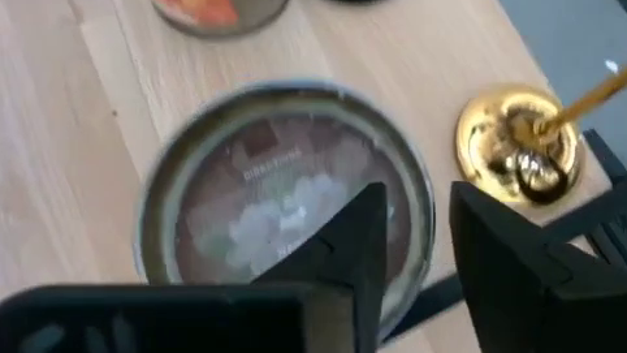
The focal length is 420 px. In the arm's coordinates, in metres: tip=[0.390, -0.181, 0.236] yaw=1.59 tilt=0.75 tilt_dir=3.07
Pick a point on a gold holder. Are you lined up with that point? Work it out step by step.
Gold holder: at (519, 150)
Going straight down, the gripper lands at: (383, 238)
Error right in the picture ≈ 0.064 m
Error up in the picture ≈ 0.039 m
Picture right, in the arm's axes = (cos(yaw), sin(yaw)) = (cos(1.59), sin(1.59)) = (-0.019, 1.000)
Picture up, in the arm's axes = (-sin(yaw), cos(yaw)) = (-1.000, -0.019)
Move = error right * picture right + error up * picture up = 0.064 * (-0.019, 1.000) + 0.039 * (-1.000, -0.019) = (-0.040, 0.063) m
New position = tip + move = (0.390, -0.181) + (-0.040, 0.063) = (0.350, -0.118) m
Distance to move = sqrt((-0.040)^2 + 0.063^2) = 0.075 m
Lined up (within 0.02 m)? 0.075 >= 0.02, so no
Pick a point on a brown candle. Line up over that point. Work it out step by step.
Brown candle: at (258, 220)
Going straight down, the gripper lands at: (383, 238)
Error right in the picture ≈ -0.057 m
Error up in the picture ≈ 0.007 m
Picture right, in the arm's axes = (cos(yaw), sin(yaw)) = (cos(1.59), sin(1.59)) = (-0.019, 1.000)
Picture up, in the arm's axes = (-sin(yaw), cos(yaw)) = (-1.000, -0.019)
Move = error right * picture right + error up * picture up = -0.057 * (-0.019, 1.000) + 0.007 * (-1.000, -0.019) = (-0.006, -0.057) m
New position = tip + move = (0.390, -0.181) + (-0.006, -0.057) = (0.384, -0.238) m
Distance to move = sqrt((-0.006)^2 + (-0.057)^2) = 0.057 m
Lined up before moving (within 0.02 m)? 0.057 >= 0.02, so no
